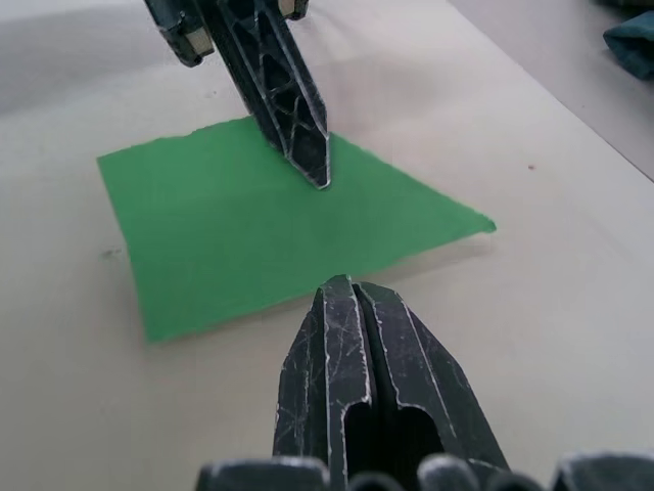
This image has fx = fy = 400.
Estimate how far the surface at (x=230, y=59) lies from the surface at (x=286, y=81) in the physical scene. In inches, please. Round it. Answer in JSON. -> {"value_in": 1}
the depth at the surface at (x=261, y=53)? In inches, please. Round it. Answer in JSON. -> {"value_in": 6}
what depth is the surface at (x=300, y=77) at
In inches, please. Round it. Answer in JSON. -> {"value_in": 6}
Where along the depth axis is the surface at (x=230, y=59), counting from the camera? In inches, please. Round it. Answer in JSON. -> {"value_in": 6}
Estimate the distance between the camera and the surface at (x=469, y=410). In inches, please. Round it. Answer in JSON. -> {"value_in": 2}
